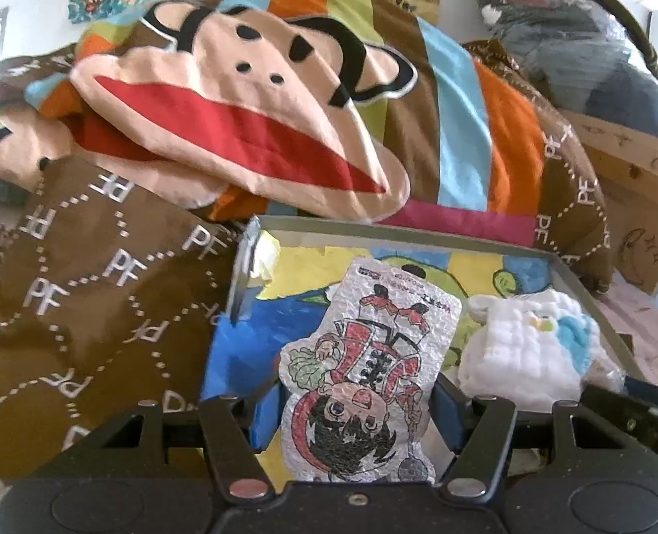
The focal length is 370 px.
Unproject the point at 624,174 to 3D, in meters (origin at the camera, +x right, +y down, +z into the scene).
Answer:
(0.553, -0.190, 0.523)

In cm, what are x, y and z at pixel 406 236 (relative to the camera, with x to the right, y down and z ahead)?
(8.0, -3.2, 37.7)

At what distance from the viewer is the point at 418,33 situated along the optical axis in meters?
0.46

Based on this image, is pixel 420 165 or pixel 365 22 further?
pixel 365 22

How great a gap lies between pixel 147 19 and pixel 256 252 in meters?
0.31

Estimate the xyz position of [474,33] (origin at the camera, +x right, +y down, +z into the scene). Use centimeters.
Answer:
(46.4, -79.8, 99.7)

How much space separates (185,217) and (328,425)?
0.829 feet

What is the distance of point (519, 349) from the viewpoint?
19.8cm

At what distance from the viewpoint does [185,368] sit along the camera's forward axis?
0.24 m

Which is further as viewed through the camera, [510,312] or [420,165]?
[420,165]

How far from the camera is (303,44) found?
35.3 centimetres

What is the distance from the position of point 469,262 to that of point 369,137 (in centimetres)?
17.2

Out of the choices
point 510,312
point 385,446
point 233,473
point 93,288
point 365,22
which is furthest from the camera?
point 365,22

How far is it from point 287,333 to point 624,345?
32.5cm

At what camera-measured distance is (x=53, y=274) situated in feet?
0.77

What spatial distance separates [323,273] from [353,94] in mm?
191

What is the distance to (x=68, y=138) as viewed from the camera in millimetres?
280

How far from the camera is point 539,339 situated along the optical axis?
0.20 metres

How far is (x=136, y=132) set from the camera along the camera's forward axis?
0.28 meters

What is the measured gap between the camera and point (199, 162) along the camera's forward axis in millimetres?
307

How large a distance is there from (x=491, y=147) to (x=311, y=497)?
41.0cm

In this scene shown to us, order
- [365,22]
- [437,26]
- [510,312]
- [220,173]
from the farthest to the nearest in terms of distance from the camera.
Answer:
1. [437,26]
2. [365,22]
3. [220,173]
4. [510,312]

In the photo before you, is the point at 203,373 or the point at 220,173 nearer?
the point at 203,373
